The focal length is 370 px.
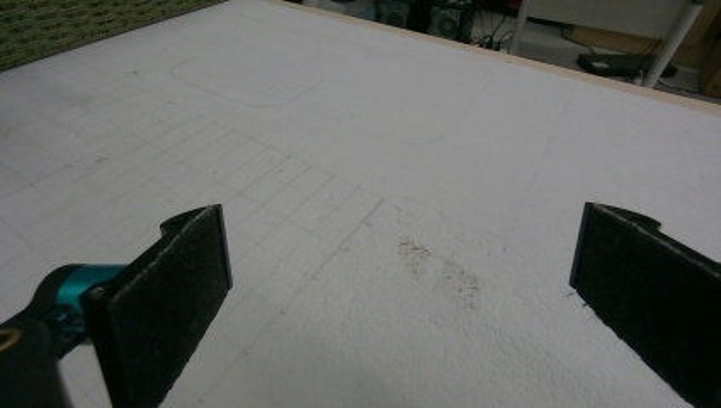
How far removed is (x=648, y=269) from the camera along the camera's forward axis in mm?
70

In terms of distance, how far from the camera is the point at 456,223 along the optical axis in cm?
22.1

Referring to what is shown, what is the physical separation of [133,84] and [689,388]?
0.410 meters

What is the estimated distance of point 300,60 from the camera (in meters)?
0.385

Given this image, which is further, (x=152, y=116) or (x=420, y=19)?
(x=420, y=19)

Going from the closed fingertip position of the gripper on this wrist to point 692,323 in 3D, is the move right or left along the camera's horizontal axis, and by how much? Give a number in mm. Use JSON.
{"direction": "right", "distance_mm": 48}

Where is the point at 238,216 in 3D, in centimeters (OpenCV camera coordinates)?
(-7.2, 0.8, 22.1)

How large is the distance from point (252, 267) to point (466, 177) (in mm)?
150

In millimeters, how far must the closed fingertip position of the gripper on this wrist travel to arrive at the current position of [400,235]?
102

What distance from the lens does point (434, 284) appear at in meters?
0.189

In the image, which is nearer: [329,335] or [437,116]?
[329,335]

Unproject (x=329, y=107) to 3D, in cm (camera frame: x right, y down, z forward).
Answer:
(-2.7, -8.1, 31.5)

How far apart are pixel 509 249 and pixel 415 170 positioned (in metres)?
0.082

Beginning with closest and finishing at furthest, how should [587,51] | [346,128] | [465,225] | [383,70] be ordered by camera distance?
1. [465,225]
2. [346,128]
3. [383,70]
4. [587,51]

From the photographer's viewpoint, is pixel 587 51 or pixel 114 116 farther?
pixel 587 51

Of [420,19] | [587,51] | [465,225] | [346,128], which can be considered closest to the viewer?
[465,225]

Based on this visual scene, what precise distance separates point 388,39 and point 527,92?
175mm

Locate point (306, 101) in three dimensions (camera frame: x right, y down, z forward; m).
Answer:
(-0.047, -0.090, 0.324)

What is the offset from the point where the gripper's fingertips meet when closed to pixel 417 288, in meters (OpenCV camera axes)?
(0.020, 0.036, 0.075)

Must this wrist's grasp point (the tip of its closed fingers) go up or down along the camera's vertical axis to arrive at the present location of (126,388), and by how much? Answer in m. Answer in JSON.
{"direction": "down", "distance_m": 0.022}

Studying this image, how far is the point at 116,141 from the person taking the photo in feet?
0.898

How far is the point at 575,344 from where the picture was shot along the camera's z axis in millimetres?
167

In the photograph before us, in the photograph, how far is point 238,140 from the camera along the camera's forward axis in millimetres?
278

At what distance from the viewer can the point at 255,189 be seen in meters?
0.238

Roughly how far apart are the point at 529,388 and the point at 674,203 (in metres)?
0.176

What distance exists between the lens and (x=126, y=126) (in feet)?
0.948

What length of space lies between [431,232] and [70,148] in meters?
0.263
